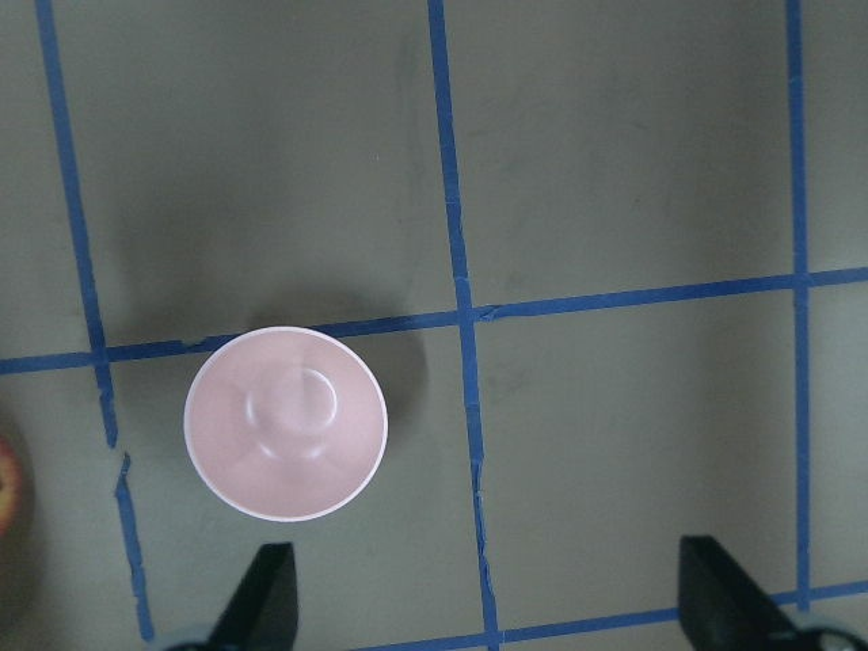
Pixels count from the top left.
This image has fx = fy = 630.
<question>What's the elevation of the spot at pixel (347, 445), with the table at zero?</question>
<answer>Its height is 2.1 centimetres.</answer>
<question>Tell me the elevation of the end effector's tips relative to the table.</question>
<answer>The drop is 27.4 centimetres.</answer>
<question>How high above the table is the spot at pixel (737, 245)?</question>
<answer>It's 0.0 centimetres up.</answer>
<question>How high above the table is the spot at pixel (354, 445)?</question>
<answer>Its height is 2.5 centimetres.</answer>
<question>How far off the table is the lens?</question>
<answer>It's 42.6 centimetres up.</answer>
